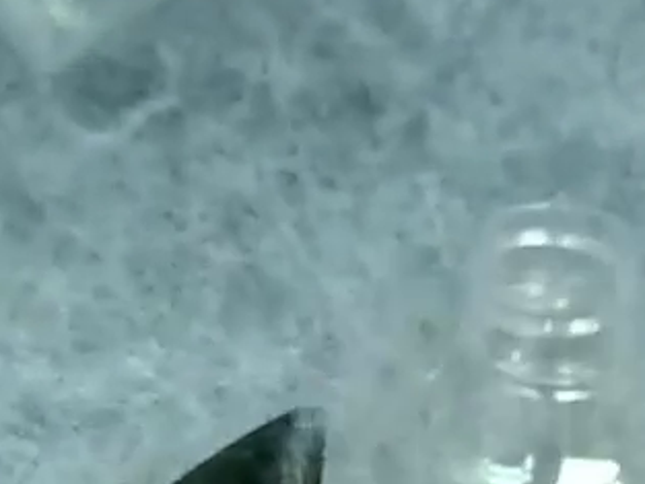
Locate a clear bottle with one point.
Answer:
(547, 297)

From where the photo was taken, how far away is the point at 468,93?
112 millimetres

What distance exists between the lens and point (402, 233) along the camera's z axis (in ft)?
0.404

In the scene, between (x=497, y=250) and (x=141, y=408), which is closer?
(x=497, y=250)

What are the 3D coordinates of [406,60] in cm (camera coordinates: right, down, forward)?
(1.0, -2.2, 11.2)

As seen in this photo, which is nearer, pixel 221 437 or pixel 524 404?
pixel 524 404

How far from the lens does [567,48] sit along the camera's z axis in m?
0.108

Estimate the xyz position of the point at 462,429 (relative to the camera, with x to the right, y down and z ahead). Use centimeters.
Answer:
(1.9, 2.6, 12.7)

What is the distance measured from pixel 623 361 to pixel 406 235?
33 mm

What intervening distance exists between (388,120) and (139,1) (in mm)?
33

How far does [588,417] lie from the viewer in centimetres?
12.2

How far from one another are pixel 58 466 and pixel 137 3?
0.078 meters

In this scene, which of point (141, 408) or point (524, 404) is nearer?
point (524, 404)

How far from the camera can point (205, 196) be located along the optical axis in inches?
4.93

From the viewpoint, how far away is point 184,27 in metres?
0.115

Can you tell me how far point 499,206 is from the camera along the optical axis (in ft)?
0.391

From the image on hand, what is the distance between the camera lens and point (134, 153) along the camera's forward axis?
124mm

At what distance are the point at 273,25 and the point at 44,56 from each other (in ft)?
0.096
